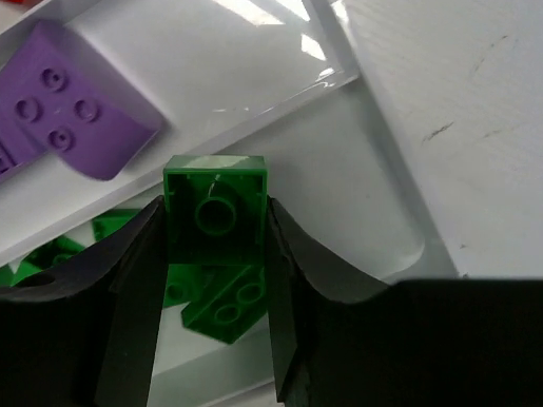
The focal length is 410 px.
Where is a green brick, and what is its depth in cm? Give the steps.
Position in the image: (107, 223)
Endpoints: (94, 230), (134, 208)
Apparent span = sqrt((134 - 94)**2 + (230 - 208)**2) = 46 px
Real span ~ 2.1 cm
Depth = focal length * real span / apparent span = 410 * 2.1 / 46 = 18.7 cm
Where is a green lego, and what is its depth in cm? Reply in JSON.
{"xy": [231, 306], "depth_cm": 19.8}
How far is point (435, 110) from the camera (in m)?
0.188
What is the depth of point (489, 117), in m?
0.187
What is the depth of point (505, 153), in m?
0.191
